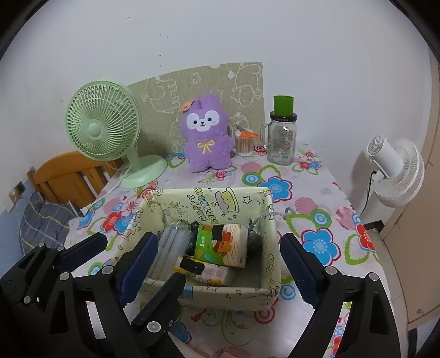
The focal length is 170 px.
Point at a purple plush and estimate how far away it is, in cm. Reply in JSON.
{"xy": [206, 137], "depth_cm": 42.6}
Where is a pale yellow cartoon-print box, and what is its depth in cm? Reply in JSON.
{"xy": [208, 203], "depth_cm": 26.4}
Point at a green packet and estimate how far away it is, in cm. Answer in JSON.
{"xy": [220, 242], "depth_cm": 20.3}
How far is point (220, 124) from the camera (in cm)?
43.3
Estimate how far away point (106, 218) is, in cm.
36.8
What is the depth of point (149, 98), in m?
0.463
